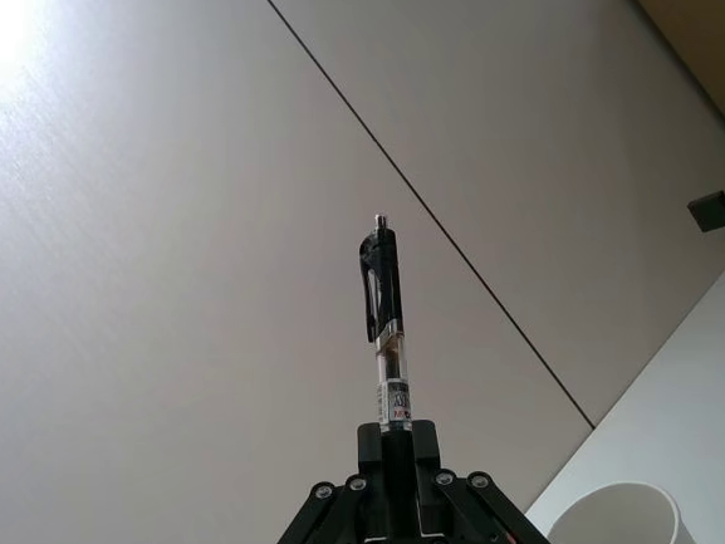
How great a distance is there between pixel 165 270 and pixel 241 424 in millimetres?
172

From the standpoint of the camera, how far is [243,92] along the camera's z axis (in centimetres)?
58.8

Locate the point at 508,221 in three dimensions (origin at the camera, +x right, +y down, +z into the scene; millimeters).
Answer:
(191, -66, 643)

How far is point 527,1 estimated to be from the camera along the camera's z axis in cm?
76.4

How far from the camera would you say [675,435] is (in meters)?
0.485

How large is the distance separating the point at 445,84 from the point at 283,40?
0.222m

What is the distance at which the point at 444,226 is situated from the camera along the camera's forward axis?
0.614m

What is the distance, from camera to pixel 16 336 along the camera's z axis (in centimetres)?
45.6

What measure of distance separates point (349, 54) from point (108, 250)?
38.2 cm

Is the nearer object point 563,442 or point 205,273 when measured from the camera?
point 205,273

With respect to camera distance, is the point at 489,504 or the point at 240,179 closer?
the point at 489,504

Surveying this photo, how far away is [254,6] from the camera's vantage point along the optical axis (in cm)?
62.5

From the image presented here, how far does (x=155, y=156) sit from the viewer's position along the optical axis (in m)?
0.538

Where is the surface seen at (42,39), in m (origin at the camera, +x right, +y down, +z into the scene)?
(-0.345, -0.250, 0.538)

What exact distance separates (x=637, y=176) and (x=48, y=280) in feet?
2.544

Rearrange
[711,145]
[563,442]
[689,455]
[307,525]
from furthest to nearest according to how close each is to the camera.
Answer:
1. [711,145]
2. [563,442]
3. [689,455]
4. [307,525]

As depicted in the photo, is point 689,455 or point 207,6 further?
point 207,6

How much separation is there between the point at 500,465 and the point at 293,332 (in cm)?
27.6

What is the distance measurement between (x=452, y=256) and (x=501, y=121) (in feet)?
0.738

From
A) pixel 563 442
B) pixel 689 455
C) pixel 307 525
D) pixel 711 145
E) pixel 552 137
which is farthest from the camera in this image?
pixel 711 145

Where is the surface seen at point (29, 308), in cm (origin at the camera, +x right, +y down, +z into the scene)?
(-30.9, 3.4, 46.5)

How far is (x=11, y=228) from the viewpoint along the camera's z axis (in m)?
0.479

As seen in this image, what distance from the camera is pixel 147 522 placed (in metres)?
0.444
